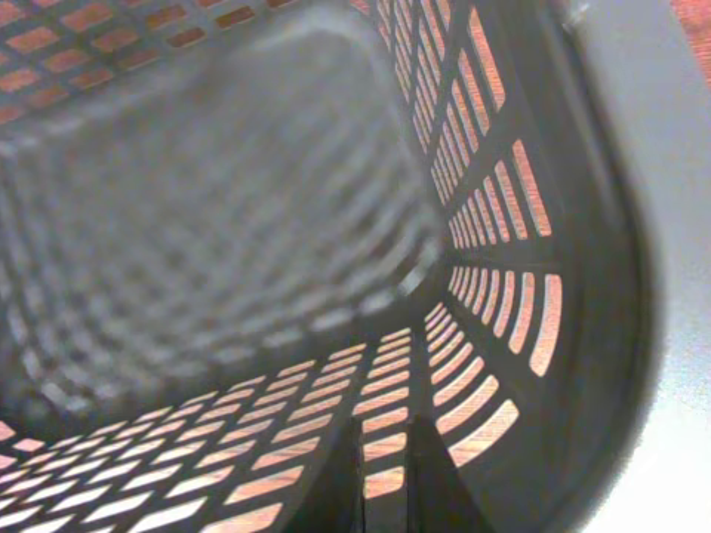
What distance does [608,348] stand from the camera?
0.090m

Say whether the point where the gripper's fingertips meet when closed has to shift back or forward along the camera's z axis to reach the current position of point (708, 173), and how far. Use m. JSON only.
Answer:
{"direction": "back", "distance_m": 0.022}

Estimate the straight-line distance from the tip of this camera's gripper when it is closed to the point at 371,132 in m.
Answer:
0.271

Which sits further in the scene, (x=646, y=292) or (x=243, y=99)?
(x=243, y=99)

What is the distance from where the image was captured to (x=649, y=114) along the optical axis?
0.074 m

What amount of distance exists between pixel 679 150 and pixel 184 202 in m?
0.336

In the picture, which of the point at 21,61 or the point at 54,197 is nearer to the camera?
the point at 21,61

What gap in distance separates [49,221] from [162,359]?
135 mm

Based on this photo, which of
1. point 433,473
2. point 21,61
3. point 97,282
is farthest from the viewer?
point 97,282

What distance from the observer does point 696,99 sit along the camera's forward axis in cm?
7.3

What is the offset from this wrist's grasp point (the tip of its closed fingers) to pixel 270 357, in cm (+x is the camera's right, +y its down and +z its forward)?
(-6.7, 3.0, 25.5)

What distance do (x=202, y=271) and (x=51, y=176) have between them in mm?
138

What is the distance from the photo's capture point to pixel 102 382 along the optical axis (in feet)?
1.224

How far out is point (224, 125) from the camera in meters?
0.352

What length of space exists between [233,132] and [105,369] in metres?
0.200

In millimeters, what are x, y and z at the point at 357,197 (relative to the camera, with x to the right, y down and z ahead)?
(2, -48, 336)

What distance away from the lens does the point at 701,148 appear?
7.3cm

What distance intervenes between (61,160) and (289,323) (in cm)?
21.2

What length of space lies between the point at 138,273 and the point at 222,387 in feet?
0.344

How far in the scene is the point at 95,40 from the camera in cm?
31.1

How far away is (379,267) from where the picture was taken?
33.5cm

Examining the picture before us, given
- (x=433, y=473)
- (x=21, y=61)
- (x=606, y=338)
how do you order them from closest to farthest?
1. (x=433, y=473)
2. (x=606, y=338)
3. (x=21, y=61)

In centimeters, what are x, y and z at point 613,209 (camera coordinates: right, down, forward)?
(4.6, -1.0, 8.1)

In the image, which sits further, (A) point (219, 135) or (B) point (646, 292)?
(A) point (219, 135)

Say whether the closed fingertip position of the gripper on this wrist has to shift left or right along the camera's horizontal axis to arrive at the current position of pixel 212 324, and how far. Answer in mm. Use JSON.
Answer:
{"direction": "left", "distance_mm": 110}

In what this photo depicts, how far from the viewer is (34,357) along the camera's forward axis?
38.4 cm

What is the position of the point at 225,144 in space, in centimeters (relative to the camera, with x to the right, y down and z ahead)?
(-9.2, -8.8, 35.2)
